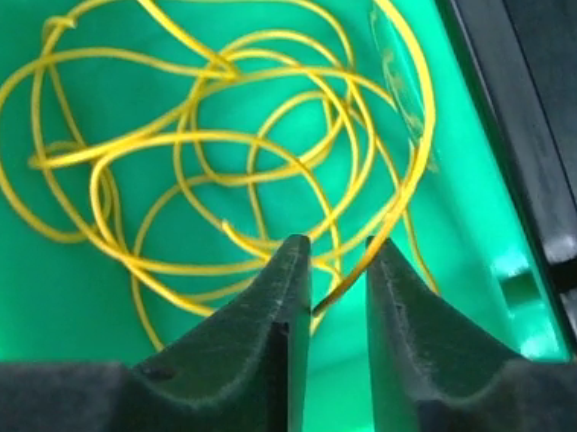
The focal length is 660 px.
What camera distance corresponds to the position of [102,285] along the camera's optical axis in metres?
0.187

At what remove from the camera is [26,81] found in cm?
18.0

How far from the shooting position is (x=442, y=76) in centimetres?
11.9

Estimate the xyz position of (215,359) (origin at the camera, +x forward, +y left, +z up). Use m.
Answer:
(0.081, 0.008, -0.017)

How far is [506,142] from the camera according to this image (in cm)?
11.8

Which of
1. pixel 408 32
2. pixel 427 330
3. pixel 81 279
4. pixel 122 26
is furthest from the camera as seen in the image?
pixel 122 26

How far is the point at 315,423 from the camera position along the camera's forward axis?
0.185 metres

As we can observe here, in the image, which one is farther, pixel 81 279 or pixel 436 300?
pixel 81 279

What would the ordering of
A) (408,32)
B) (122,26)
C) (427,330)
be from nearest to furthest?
(427,330), (408,32), (122,26)

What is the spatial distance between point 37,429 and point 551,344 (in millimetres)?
111

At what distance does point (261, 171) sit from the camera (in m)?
0.205

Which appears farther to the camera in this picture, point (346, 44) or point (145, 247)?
point (145, 247)

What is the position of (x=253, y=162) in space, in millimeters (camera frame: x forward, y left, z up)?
(203, 10, 17)

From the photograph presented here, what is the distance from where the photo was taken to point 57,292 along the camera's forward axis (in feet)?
0.552

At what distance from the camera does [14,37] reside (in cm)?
18.2

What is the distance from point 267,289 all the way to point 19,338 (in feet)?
0.241

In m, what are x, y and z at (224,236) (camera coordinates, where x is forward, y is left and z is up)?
(0.210, 0.019, -0.006)

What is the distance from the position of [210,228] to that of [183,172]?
0.77 inches

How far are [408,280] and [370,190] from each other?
8.9 centimetres

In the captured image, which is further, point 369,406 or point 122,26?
point 122,26

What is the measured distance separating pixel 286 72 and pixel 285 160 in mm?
29

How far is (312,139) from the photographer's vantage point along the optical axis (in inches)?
7.91

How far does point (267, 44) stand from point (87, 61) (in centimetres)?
5.6
